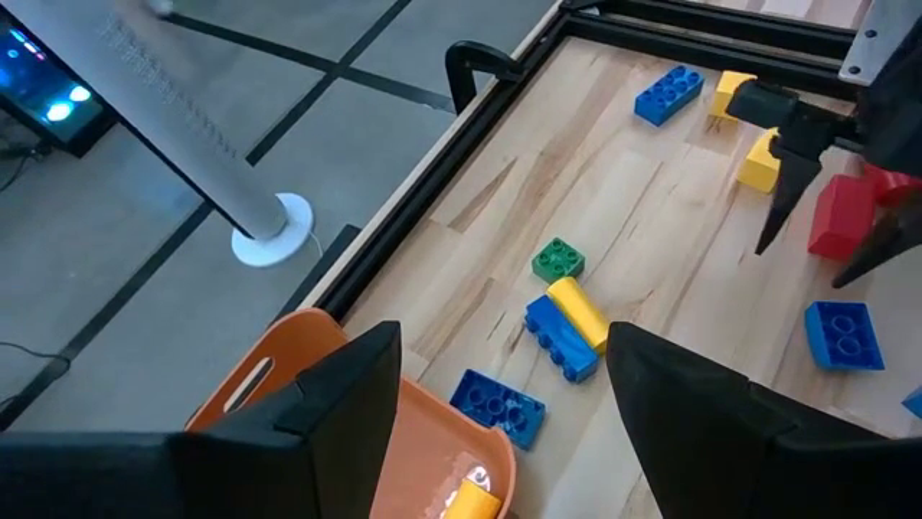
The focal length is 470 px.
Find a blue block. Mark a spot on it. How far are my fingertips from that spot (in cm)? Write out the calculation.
Where the fingertips would meet: at (508, 345), depth ≈ 11.0 cm
Blue block: at (496, 407), depth ≈ 34.2 cm
Ahead = object depth - fingertip depth = 34.2 - 11.0 = 23.2 cm
Right of the fingertips ≈ 1.3 cm
Down from the fingertips ≈ 8.6 cm
Distance = √(ahead² + right² + down²) = √(23.2² + 1.3² + 8.6²) = 24.8 cm
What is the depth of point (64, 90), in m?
2.003
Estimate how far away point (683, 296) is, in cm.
37.5
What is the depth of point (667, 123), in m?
0.466
